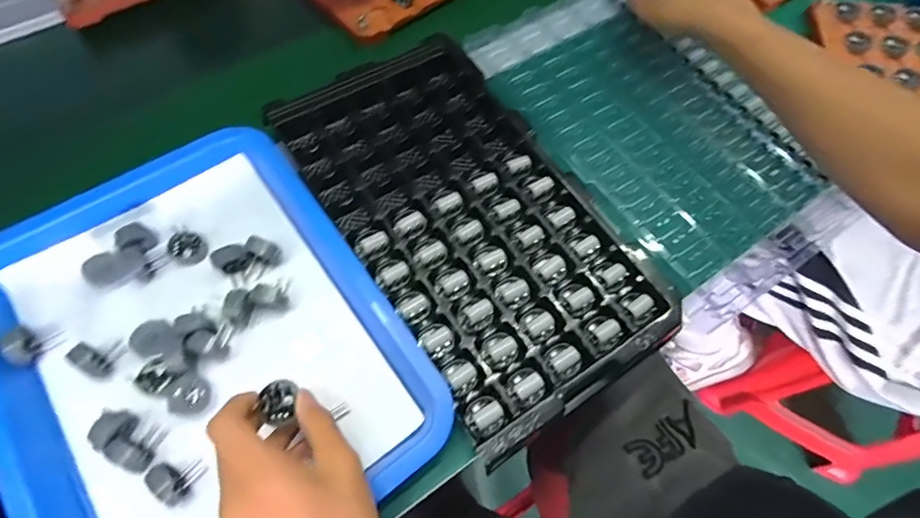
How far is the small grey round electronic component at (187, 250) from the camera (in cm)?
39.8
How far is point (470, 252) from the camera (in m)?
0.399
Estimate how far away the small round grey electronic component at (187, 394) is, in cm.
35.0
